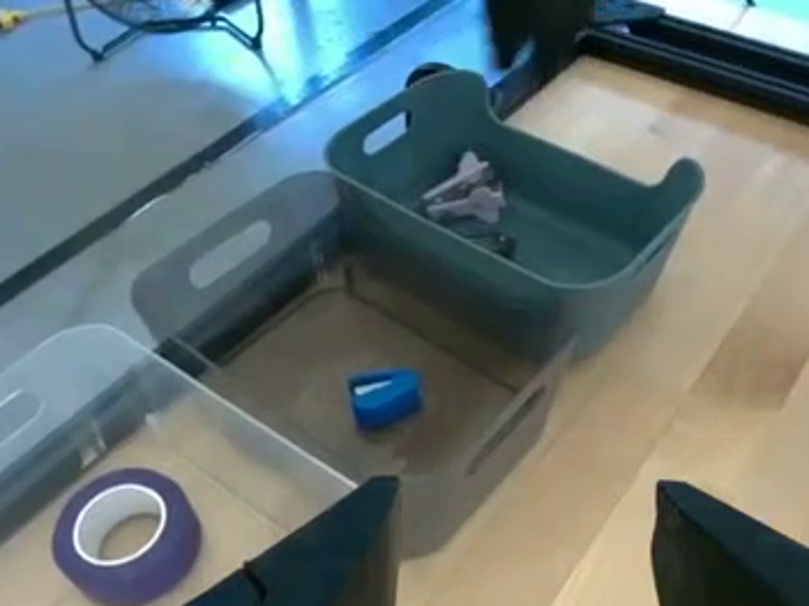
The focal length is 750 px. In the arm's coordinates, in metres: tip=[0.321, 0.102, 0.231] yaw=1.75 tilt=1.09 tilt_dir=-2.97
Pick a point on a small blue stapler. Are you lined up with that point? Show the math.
Small blue stapler: at (383, 397)
Going straight down, the gripper lands: below the image
Offset right in the image ~ -0.044 m
Offset up in the image ~ 0.204 m
Image right, in the arm's axes = (cos(yaw), sin(yaw)) = (cos(1.75), sin(1.75)) = (-0.178, 0.984)
Image up, in the arm's axes = (-sin(yaw), cos(yaw)) = (-0.984, -0.178)
Move = offset right * image right + offset up * image up = -0.044 * (-0.178, 0.984) + 0.204 * (-0.984, -0.178) = (-0.193, -0.080) m
New position = tip + move = (0.321, 0.102) + (-0.193, -0.080) = (0.128, 0.022) m
Length of the move = sqrt((-0.193)**2 + (-0.080)**2) = 0.209 m
Lined up (within 0.02 m)? 0.209 >= 0.02, so no
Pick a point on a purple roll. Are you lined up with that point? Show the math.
Purple roll: at (127, 531)
Going straight down, the gripper lands: below the image
Offset right in the image ~ -0.168 m
Offset up in the image ~ 0.133 m
Image right, in the arm's axes = (cos(yaw), sin(yaw)) = (cos(1.75), sin(1.75)) = (-0.178, 0.984)
Image up, in the arm's axes = (-sin(yaw), cos(yaw)) = (-0.984, -0.178)
Move = offset right * image right + offset up * image up = -0.168 * (-0.178, 0.984) + 0.133 * (-0.984, -0.178) = (-0.101, -0.189) m
New position = tip + move = (0.321, 0.102) + (-0.101, -0.189) = (0.220, -0.087) m
Length of the move = sqrt((-0.101)**2 + (-0.189)**2) = 0.214 m
Lined up (within 0.02 m)? 0.214 >= 0.02, so no
